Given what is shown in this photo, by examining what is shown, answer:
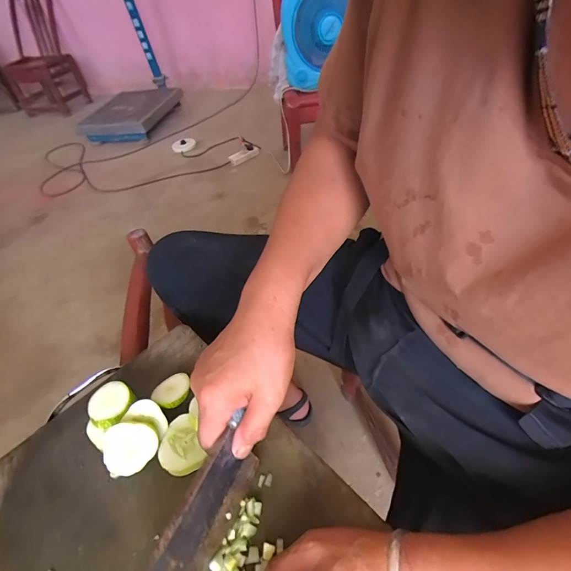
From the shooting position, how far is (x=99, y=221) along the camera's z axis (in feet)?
4.626

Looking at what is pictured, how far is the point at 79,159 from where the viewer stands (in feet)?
5.716

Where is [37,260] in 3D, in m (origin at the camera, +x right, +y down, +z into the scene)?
(-0.949, -0.096, 1.304)

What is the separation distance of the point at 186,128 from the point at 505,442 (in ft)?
6.679

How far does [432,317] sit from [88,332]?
106.9 cm

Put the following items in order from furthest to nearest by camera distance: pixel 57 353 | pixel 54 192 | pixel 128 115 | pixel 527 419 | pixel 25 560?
pixel 128 115
pixel 54 192
pixel 57 353
pixel 25 560
pixel 527 419

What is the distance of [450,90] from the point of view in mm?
192

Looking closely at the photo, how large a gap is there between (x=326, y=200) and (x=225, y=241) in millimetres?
225

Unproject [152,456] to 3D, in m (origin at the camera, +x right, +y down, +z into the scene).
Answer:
(-0.133, 0.172, 0.343)

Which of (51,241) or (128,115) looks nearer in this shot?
(51,241)

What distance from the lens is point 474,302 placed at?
0.217 meters

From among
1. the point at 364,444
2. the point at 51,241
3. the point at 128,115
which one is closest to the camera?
the point at 364,444

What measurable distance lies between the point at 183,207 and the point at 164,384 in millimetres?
1183

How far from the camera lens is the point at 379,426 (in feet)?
2.193

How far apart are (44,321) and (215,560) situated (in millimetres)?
1035

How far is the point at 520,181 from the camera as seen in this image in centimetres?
18.4

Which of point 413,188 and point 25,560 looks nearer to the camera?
point 413,188

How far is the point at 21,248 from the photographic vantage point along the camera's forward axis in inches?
51.45

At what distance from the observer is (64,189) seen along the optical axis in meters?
1.616

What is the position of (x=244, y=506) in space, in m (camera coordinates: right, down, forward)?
(-0.036, 0.198, 0.306)

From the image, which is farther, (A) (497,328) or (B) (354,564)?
(B) (354,564)

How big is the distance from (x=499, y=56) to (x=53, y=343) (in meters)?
1.218

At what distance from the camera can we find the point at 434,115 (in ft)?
0.669
